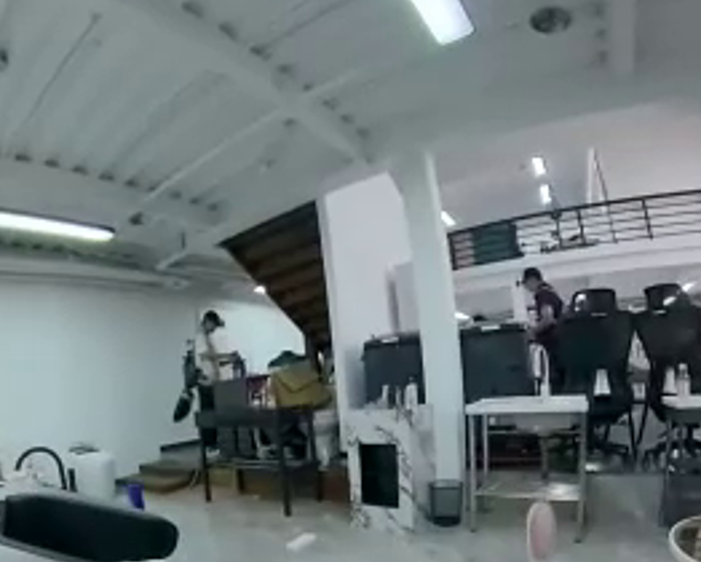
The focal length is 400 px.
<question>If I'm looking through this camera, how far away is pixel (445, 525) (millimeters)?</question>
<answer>2689</answer>
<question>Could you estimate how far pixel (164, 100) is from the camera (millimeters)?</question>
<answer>2766</answer>
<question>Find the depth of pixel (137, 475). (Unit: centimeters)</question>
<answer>421.6</answer>
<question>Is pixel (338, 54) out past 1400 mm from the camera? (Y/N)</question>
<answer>Y.</answer>
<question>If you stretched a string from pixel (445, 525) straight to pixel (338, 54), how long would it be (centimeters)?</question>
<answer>335.9</answer>
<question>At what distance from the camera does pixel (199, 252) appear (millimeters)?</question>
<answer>4921</answer>
